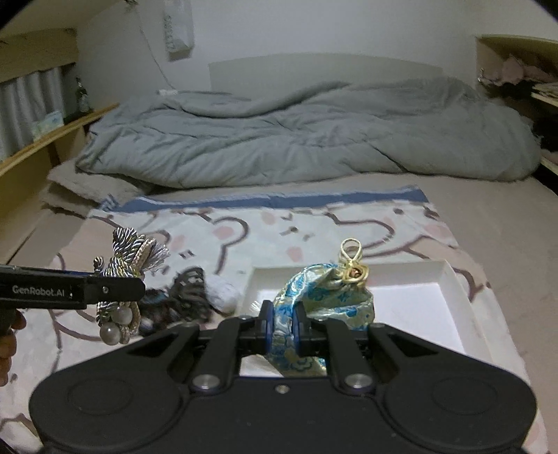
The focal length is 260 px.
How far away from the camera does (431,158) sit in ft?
2.286

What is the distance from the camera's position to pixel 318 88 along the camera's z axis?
0.948 m

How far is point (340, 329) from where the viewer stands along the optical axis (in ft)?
0.287

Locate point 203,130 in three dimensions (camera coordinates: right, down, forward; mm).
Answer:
(-291, -400, 837)

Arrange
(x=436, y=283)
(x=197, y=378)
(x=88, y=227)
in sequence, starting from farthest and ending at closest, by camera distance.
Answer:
(x=88, y=227) > (x=436, y=283) > (x=197, y=378)

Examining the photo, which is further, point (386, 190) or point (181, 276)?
point (386, 190)

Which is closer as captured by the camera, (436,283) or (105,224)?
(436,283)

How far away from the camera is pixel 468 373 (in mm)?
49

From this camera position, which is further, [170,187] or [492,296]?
[170,187]

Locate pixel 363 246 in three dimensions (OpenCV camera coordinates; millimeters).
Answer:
(148, 7, 477)

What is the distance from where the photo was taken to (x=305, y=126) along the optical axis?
0.855m

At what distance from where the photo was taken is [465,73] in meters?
0.898

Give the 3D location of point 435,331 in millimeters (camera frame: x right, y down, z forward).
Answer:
(215, 126, 312)

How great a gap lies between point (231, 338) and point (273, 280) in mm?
325

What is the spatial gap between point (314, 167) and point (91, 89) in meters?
1.426

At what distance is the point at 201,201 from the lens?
0.703 m

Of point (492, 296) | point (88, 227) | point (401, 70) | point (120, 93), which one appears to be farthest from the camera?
point (120, 93)

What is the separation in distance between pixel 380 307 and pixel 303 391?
0.344 meters

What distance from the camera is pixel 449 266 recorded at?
342 mm

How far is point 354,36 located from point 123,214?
119.2cm

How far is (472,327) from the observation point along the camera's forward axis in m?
0.268

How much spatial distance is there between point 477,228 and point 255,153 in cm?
64.9

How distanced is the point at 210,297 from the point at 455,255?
427 mm
